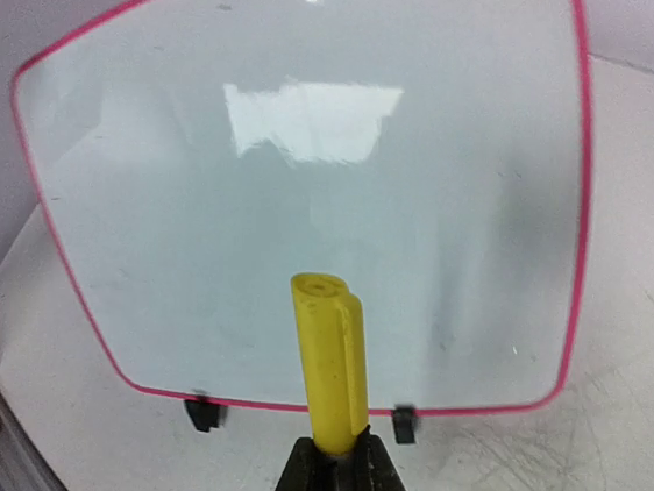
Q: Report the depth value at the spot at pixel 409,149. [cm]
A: Approximately 17.5 centimetres.
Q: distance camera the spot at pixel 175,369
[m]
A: Approximately 0.285 metres.
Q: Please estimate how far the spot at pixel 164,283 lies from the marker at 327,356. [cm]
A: Approximately 20.1 centimetres.
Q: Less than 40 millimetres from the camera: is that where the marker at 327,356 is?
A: No.
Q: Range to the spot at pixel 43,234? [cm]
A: Approximately 53.6 centimetres.
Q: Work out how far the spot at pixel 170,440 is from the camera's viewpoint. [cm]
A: Approximately 31.0 centimetres.
